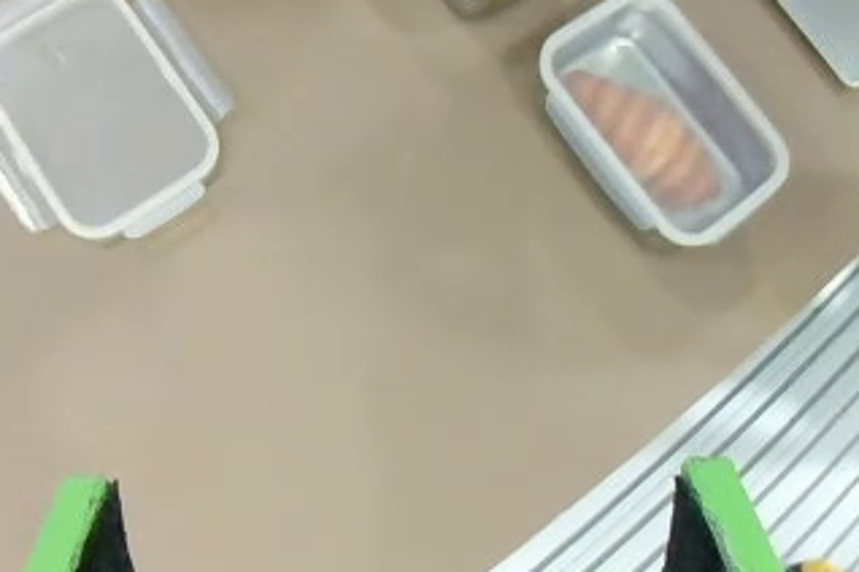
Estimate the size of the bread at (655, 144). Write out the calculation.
True size ≈ 13.1 cm
Edges: (599, 76), (706, 205)
Apparent size = √((706 − 599)² + (205 − 76)²) = 168 px
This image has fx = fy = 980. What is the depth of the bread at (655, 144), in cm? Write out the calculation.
Distance = focal length × true size / apparent size = 980 × 13.1 / 168 = 76.4 cm
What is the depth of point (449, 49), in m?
0.756
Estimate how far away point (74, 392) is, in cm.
64.0
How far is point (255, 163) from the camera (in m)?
0.706
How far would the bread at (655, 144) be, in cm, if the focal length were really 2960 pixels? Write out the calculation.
Distance = focal length × true size / apparent size = 2960 × 13.1 / 168 = 230.8 cm
